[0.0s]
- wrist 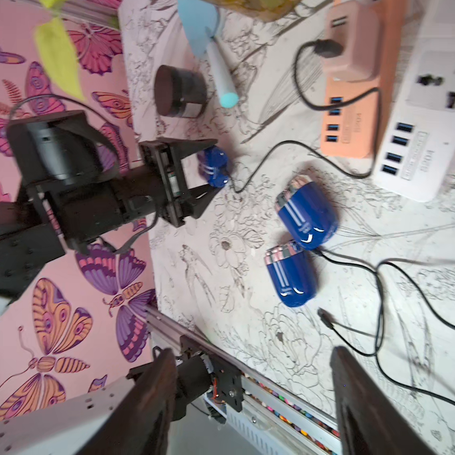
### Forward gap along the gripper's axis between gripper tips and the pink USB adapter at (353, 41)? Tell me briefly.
Around 5.8 inches forward.

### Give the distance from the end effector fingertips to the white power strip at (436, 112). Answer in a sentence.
The gap is 7.7 inches.

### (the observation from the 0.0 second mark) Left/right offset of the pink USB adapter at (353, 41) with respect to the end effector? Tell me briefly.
Estimate: 2.6 inches right.

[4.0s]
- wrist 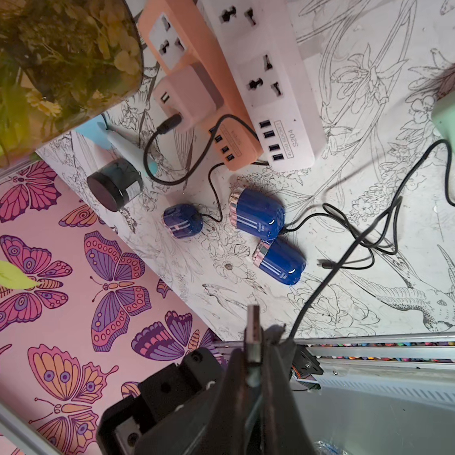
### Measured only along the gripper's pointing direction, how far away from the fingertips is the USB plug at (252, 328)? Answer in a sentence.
I'd say 0.6 inches.

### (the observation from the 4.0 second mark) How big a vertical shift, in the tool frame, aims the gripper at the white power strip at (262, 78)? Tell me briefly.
Should be 3.1 inches up.

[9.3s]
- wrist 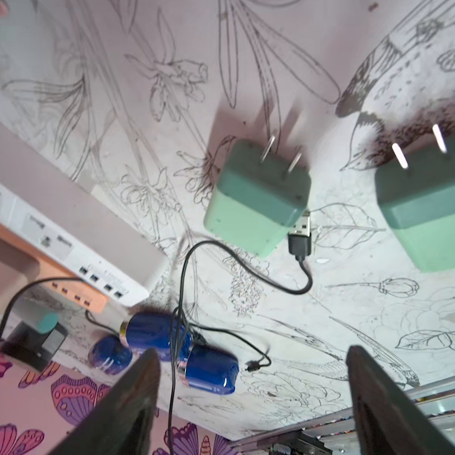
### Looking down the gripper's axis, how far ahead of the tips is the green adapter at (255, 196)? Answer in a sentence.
It's 1.8 inches.

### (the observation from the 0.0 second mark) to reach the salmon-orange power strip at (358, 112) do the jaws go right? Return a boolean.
true

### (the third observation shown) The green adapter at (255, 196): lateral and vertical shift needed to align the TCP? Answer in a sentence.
Move the gripper 0.0 inches right and 1.6 inches up.

